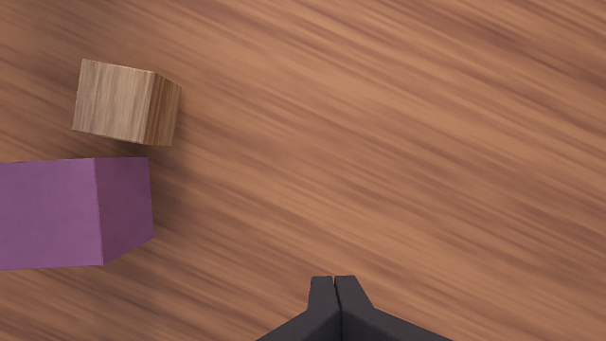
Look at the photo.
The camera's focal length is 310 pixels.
From this vantage point, how far off is point (271, 93)? Use a full sentence.
The camera is separated from point (271, 93) by 0.159 m.
What's the depth to the cube @ (126, 104)? Use a full sentence.
Along the camera's viewing axis, the cube @ (126, 104) is 0.129 m out.
How far back from the lens is point (150, 314)? Use a full sentence.
Looking through the camera, point (150, 314) is about 0.165 m away.
please estimate depth for point (393, 186)
Use a full sentence.
Looking through the camera, point (393, 186) is about 0.161 m away.
The block @ (73, 211) — depth? Use a full sentence.
The block @ (73, 211) has a depth from the camera of 0.120 m.
Estimate how far from the lens point (82, 279) is. Use a full sentence.
From the lens, point (82, 279) is about 0.164 m away.
What's the z-distance of point (414, 227) from the camera? Use a full sentence.
Judging by eye, point (414, 227) is 0.162 m from the camera.
